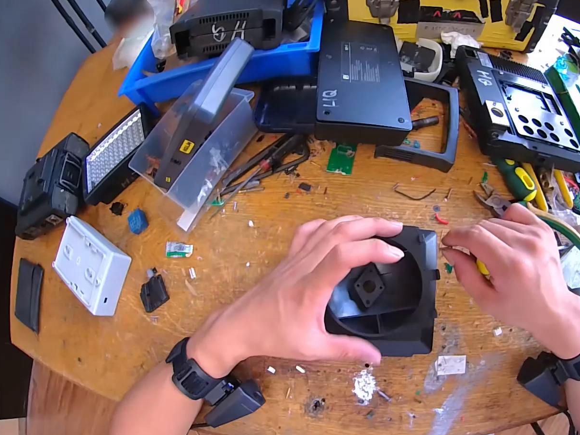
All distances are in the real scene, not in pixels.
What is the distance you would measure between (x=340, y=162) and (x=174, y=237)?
0.223m

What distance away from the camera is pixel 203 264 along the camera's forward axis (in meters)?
0.336

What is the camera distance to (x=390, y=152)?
0.307 meters

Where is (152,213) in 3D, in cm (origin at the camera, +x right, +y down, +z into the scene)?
(-19.1, -0.8, 37.6)

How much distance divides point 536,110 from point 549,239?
19.2 centimetres

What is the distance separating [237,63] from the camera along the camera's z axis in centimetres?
24.7

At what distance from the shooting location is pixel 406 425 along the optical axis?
0.232 metres

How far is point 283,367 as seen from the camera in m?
0.280

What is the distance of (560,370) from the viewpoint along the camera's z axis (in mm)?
167

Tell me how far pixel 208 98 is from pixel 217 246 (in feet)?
0.570

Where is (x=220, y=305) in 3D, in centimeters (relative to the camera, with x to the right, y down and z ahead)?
(-8.0, 9.5, 31.4)

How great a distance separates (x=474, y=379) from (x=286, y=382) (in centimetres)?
20.0

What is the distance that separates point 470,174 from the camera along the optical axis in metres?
0.295

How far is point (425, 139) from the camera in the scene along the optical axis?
32.1 cm

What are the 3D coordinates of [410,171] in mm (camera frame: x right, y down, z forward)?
(134, -53, 312)

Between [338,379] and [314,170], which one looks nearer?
[338,379]

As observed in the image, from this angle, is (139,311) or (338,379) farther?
(139,311)

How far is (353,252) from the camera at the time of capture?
0.664 ft

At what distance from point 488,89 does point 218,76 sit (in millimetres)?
297

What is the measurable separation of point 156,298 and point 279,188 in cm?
20.4

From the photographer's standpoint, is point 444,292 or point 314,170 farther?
point 314,170
